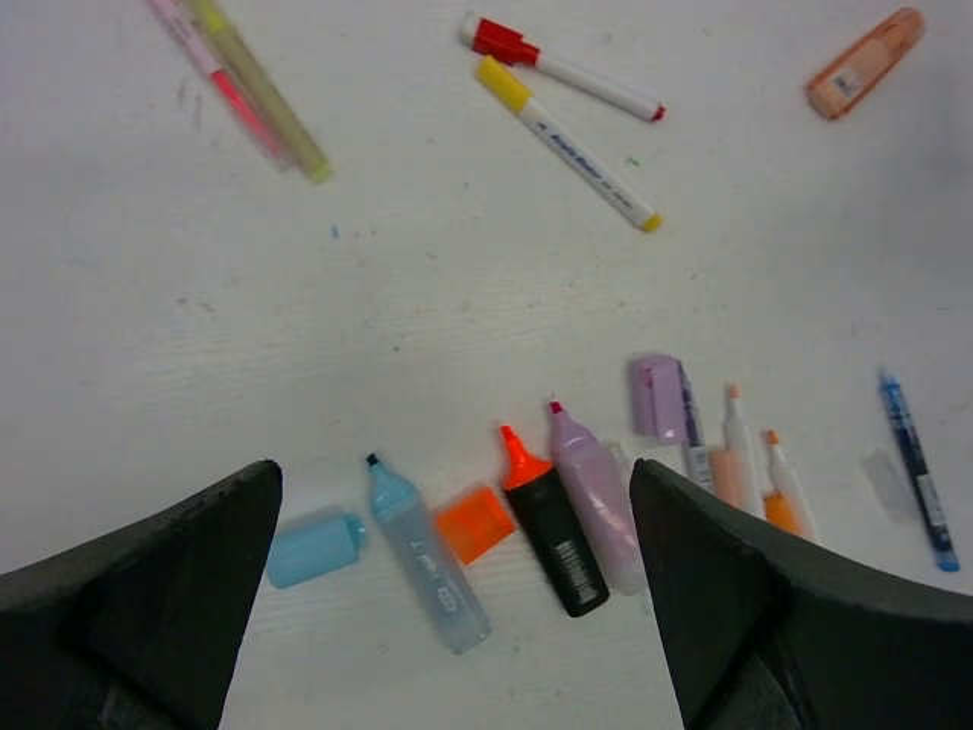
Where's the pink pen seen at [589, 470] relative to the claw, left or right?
right

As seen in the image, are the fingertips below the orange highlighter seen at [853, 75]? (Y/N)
Y

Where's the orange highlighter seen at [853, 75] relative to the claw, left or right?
right

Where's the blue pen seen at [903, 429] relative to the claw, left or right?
right

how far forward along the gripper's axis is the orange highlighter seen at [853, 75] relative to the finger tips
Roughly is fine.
approximately 26 centimeters

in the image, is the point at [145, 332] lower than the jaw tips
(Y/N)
N

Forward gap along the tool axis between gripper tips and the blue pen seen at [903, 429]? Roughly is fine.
approximately 11 centimeters

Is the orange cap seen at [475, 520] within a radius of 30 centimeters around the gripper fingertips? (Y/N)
Y

